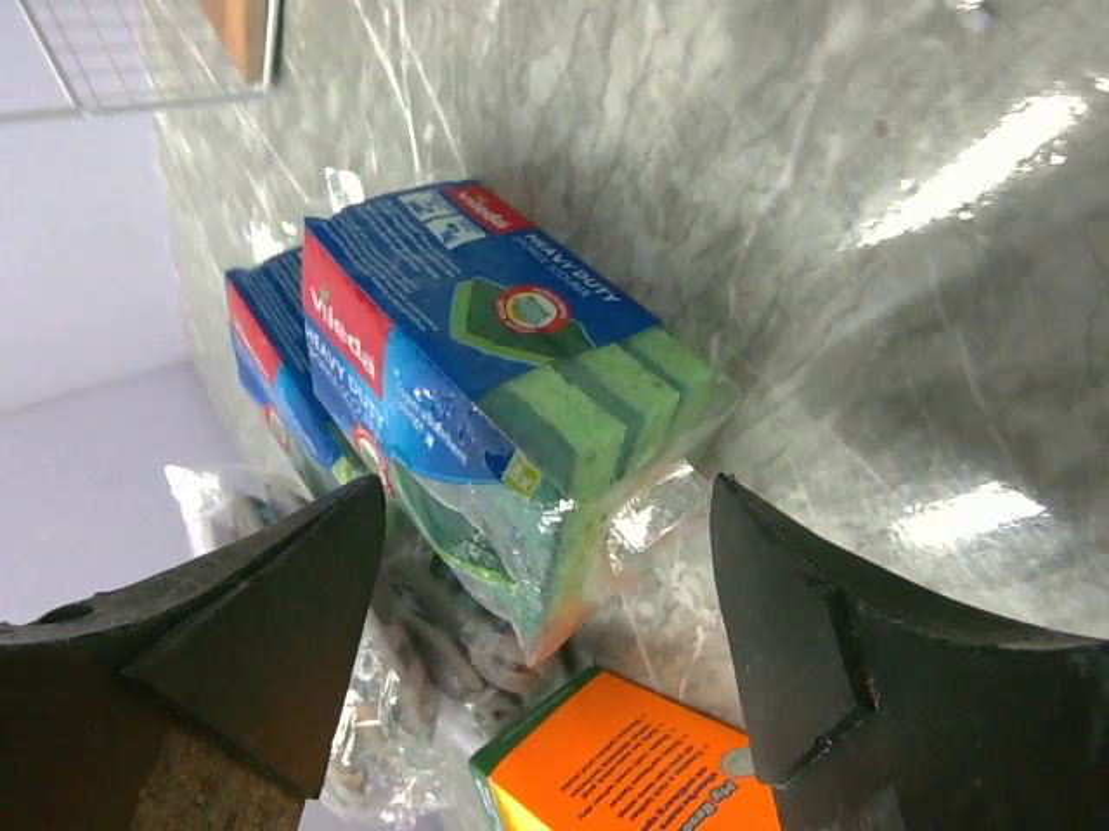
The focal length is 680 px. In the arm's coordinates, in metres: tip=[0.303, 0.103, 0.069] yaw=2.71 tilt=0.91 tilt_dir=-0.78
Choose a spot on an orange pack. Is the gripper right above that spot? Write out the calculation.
Orange pack: at (610, 757)
Going straight down, the gripper lands at: (543, 496)
Gap right in the image ≈ 0.002 m
Gap up in the image ≈ -0.132 m
Image right, in the arm's axes = (cos(yaw), sin(yaw)) = (cos(2.71), sin(2.71)) = (-0.908, 0.418)
Image up, in the arm's axes = (-sin(yaw), cos(yaw)) = (-0.418, -0.908)
Move = gap right · image right + gap up · image up = 0.002 · (-0.908, 0.418) + (-0.132) · (-0.418, -0.908) = (0.053, 0.121) m
Goal = tip + move = (0.303, 0.103) + (0.053, 0.121) = (0.356, 0.224) m
Distance to move = √(0.053² + 0.121²) = 0.132 m
Lined up (within 0.02 m)? 0.132 ≥ 0.02, so no
